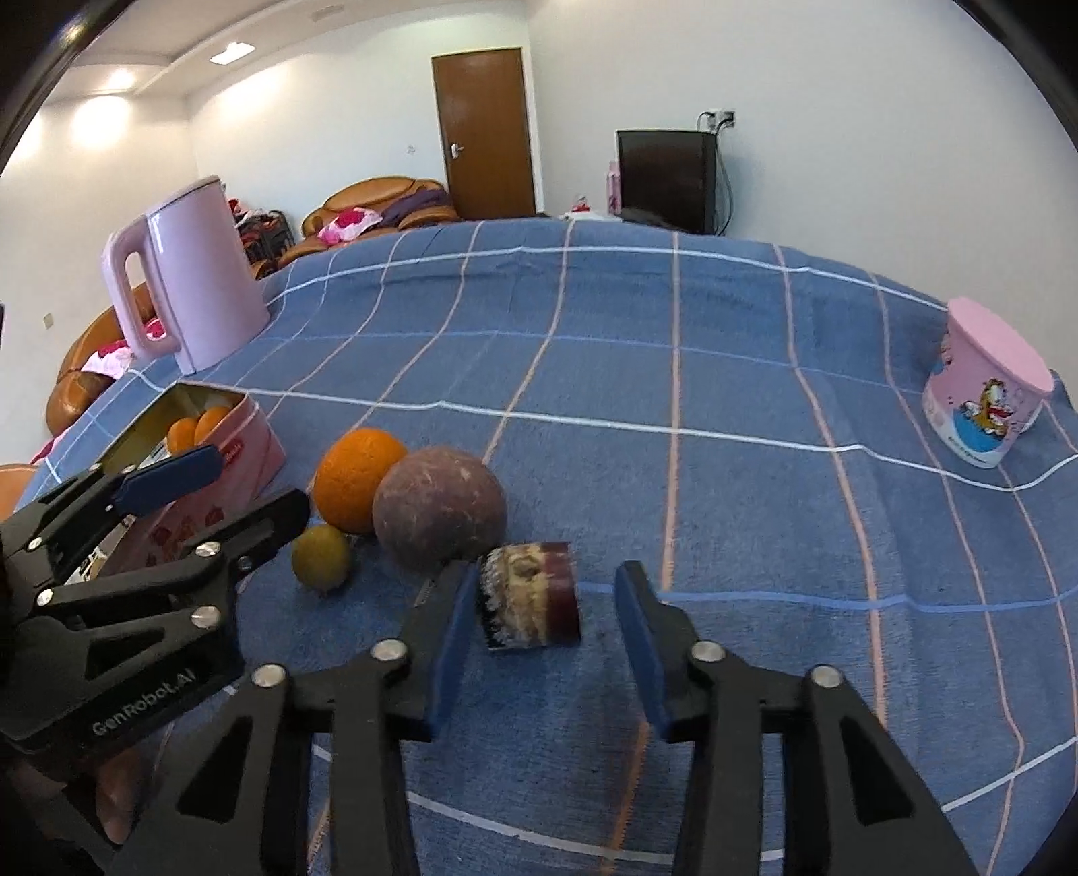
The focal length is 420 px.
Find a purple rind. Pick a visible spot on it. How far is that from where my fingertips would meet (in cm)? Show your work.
Where the fingertips would meet: pixel (547, 578), depth: about 12.9 cm
Purple rind: pixel (439, 508), depth: about 12.4 cm
Ahead = object depth - fingertip depth = 12.4 - 12.9 = -0.5 cm
Right of the fingertips: about -3.3 cm
Down from the fingertips: about -2.3 cm
Distance = sqrt(ahead^2 + right^2 + down^2) = sqrt((-0.5)^2 + (-3.3)^2 + (-2.3)^2) = 4.1 cm
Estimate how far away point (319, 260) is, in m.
0.386
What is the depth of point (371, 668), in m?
0.066
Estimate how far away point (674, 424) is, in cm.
20.6
